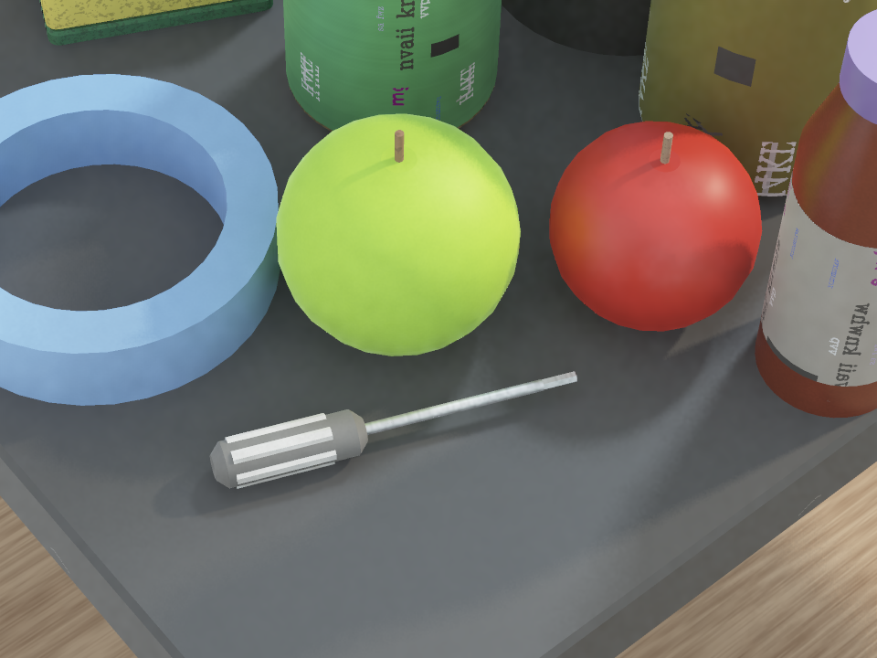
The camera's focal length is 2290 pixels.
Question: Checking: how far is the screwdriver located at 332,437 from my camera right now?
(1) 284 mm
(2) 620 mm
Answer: 2

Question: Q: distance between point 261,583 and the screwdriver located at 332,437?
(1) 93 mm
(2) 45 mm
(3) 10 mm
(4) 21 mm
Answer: 2

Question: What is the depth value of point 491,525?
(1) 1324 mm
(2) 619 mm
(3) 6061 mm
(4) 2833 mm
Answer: 2

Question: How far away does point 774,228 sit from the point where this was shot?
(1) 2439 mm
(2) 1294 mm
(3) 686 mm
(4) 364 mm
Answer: 3

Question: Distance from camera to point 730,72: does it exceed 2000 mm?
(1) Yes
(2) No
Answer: 2

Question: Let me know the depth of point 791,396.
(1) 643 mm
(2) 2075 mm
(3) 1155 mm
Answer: 1

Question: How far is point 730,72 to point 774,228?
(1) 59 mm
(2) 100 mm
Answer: 1

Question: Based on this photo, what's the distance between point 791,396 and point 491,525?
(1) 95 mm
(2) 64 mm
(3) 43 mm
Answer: 1

